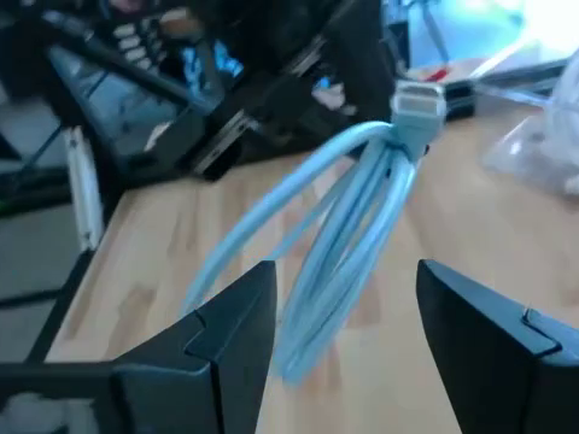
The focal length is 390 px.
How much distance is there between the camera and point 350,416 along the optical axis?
274 millimetres

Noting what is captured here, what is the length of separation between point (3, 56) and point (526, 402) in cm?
57.2

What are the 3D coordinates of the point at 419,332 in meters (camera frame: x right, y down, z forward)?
(0.104, 0.092, 0.307)

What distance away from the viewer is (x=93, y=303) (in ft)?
1.395

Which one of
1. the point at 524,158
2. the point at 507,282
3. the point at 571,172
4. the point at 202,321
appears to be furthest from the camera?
the point at 524,158

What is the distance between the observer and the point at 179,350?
6.2 cm

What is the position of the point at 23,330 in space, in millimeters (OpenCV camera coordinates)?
(-273, 117, 423)

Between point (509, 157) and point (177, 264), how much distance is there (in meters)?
0.387

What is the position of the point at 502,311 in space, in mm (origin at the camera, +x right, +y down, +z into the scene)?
(42, 19, 74)

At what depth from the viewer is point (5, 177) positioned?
623mm

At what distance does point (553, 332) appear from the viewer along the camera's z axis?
0.215ft

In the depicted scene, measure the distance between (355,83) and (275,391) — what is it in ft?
0.759

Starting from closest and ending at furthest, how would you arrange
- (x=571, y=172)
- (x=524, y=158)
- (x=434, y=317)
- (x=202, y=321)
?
1. (x=202, y=321)
2. (x=434, y=317)
3. (x=571, y=172)
4. (x=524, y=158)

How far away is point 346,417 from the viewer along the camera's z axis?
0.274m

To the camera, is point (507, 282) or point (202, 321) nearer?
point (202, 321)

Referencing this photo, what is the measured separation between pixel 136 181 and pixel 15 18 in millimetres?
224

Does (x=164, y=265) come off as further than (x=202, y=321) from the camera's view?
Yes

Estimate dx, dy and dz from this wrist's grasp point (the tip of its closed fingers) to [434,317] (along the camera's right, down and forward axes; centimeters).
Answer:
(1.9, 0.8, -0.8)

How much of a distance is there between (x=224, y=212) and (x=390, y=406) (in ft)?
0.973

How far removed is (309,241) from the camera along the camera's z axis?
0.412 meters

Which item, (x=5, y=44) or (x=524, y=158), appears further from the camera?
(x=5, y=44)

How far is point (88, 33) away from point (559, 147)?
1.705 ft

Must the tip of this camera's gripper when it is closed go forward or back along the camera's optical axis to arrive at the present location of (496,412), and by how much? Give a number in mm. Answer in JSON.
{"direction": "back", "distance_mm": 36}

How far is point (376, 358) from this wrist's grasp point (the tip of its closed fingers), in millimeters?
219

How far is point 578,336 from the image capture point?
0.064m

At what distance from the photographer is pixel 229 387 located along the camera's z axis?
0.066 m

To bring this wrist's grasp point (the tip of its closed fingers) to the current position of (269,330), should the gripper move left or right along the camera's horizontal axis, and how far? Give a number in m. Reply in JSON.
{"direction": "left", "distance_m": 0.023}
